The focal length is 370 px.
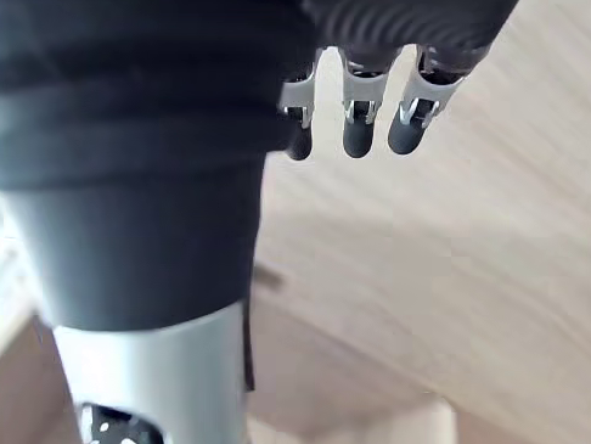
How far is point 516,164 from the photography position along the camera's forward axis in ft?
0.92

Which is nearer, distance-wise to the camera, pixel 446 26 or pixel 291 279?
pixel 446 26

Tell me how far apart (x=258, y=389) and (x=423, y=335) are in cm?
25.5

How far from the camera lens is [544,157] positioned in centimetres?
27.3

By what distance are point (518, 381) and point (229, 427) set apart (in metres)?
0.43

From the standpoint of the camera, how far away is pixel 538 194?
288mm

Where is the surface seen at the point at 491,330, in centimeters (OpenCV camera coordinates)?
(19.7, 10.9, 35.9)

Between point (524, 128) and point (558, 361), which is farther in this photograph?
point (558, 361)

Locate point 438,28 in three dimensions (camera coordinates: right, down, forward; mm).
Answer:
(29, -39, 74)

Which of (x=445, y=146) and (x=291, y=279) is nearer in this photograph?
(x=445, y=146)

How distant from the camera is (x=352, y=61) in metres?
0.13

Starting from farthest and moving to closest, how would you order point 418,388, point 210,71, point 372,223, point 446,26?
point 418,388 > point 372,223 > point 446,26 > point 210,71

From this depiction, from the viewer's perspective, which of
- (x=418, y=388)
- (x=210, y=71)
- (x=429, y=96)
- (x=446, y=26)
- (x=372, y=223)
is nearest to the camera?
(x=210, y=71)

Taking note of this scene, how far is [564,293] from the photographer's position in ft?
1.07

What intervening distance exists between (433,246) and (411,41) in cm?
27.9

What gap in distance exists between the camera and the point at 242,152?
0.06 meters

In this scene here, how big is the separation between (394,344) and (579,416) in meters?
0.22

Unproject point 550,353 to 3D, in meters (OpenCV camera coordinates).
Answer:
(0.257, 0.133, 0.357)

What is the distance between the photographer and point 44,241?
5.5 cm

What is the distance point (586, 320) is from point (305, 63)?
15.80 inches

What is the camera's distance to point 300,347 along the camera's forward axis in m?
0.44

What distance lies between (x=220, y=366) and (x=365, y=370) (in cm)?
40.5

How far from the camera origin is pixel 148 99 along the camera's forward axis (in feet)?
0.16
